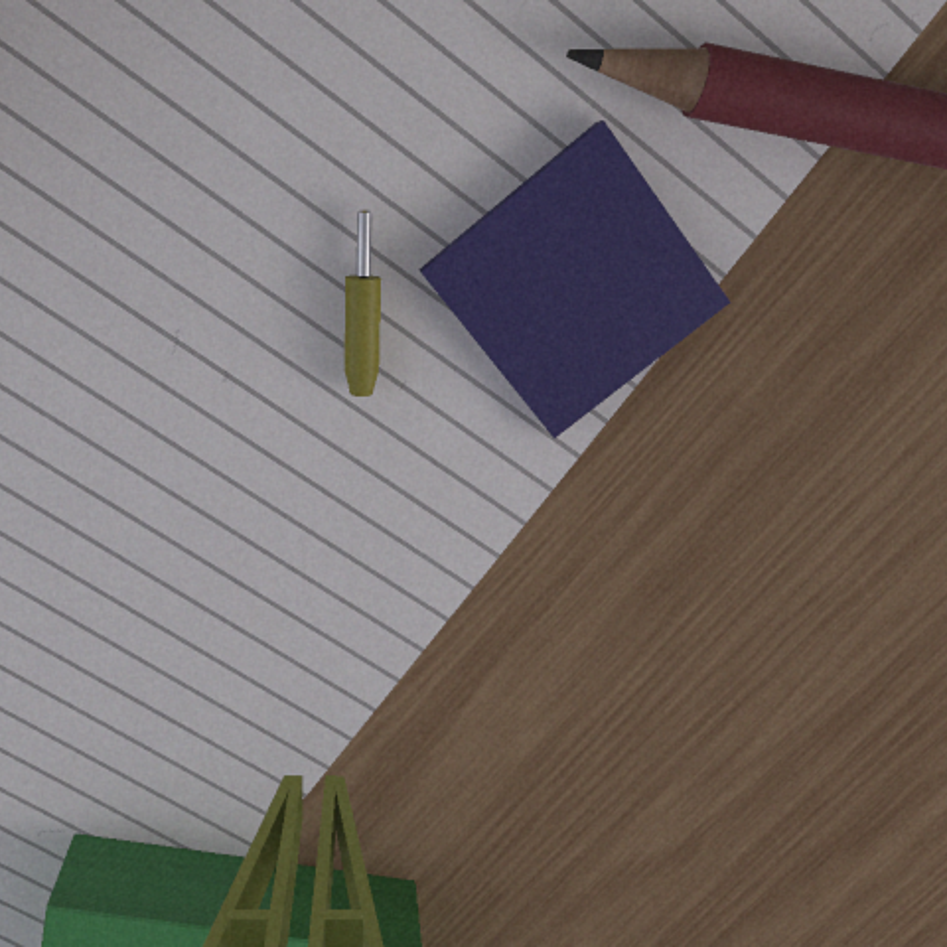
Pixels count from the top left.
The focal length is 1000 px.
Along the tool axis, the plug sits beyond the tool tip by fourteen centimetres.
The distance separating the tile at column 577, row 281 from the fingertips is seventeen centimetres.
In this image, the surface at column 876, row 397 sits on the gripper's right.
